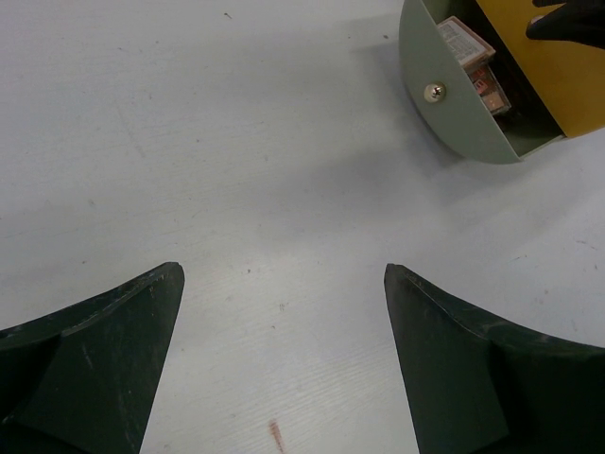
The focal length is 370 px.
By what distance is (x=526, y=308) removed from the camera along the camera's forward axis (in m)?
0.427

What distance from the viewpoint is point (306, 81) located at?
42.4 cm

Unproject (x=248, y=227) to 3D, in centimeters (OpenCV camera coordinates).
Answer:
(-4.5, -0.3, 35.5)

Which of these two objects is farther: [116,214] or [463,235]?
[463,235]

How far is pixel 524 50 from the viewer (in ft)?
1.251

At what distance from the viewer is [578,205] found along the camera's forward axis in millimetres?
501

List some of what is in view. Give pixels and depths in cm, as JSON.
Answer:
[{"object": "drawer", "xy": [454, 105], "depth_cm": 39.1}]

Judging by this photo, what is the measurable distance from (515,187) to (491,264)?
0.391 feet

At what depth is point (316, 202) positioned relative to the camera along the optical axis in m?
0.384

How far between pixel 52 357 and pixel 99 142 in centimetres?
31.2

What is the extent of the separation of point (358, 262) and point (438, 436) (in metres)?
0.287

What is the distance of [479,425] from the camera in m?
0.074

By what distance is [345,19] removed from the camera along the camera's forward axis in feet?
1.542

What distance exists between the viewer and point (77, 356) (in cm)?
8.1

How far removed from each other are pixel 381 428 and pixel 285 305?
0.475 ft

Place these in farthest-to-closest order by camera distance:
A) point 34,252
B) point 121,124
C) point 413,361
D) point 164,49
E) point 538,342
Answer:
point 164,49 > point 121,124 > point 34,252 > point 413,361 > point 538,342

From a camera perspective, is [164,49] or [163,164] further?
[164,49]

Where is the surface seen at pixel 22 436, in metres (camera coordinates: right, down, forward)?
(-0.051, 0.038, 0.069)
